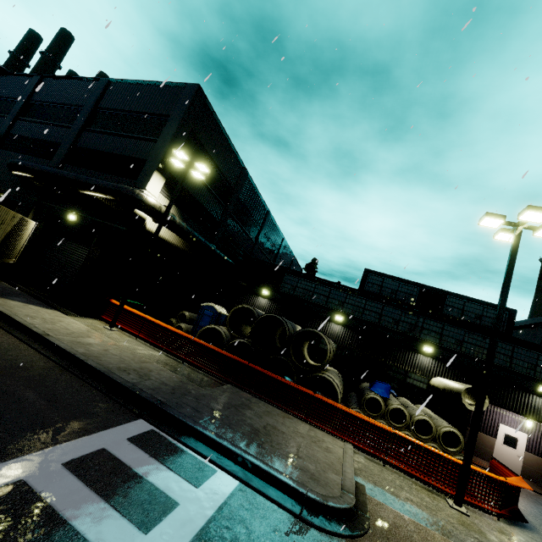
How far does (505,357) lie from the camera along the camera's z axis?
16.8 metres

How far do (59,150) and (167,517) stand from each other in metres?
22.8

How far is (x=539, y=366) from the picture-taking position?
1623 centimetres

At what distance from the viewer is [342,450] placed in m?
9.06

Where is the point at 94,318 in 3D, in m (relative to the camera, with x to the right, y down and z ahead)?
(-9.56, 2.59, 14.68)

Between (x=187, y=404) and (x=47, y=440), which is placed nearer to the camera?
(x=47, y=440)

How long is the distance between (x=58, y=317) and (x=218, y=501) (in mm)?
10962

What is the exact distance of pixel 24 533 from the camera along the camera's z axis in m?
3.21

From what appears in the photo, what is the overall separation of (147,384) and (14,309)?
680cm

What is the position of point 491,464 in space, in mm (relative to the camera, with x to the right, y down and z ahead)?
(9921, 8703, 12188)

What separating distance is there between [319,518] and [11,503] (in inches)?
203

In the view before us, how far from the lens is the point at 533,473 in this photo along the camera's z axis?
16328 mm

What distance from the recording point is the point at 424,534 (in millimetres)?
6492

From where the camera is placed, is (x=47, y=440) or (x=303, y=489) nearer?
(x=47, y=440)

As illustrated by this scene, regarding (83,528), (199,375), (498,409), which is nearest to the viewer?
(83,528)

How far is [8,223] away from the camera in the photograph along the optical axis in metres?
11.7

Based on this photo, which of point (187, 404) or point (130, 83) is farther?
point (130, 83)

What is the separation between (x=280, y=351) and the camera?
43.9 ft

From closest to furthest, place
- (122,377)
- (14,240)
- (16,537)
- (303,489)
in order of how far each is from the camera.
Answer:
(16,537) < (303,489) < (122,377) < (14,240)

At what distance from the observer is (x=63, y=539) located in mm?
3318

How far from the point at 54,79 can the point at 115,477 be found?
2963cm

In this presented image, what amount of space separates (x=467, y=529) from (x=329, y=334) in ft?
41.7

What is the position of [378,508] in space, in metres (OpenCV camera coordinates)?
(2.71, 6.01, 6.86)
